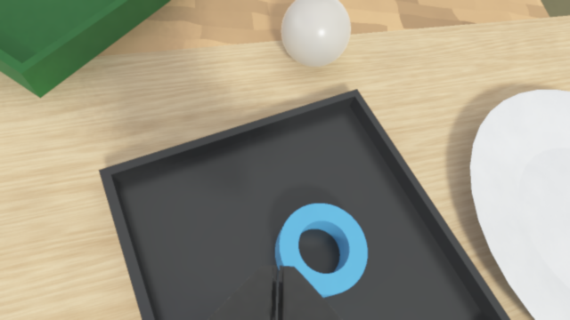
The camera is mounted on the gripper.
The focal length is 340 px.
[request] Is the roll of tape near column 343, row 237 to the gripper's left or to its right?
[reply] Right
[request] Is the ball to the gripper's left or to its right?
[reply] Right
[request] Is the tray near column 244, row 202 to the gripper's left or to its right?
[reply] Left
